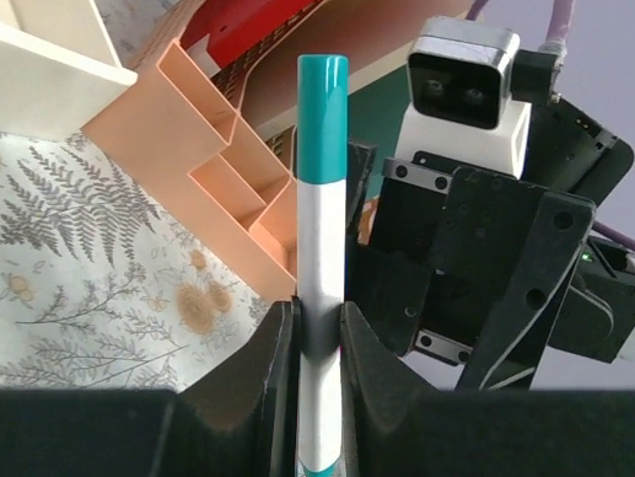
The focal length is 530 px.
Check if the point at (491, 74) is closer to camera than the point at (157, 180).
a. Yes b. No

a

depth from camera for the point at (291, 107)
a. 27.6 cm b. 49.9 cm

b

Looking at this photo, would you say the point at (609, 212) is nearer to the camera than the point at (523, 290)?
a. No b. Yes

a

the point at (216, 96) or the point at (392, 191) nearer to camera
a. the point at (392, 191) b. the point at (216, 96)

a

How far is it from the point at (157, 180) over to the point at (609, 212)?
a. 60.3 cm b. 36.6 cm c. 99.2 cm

a

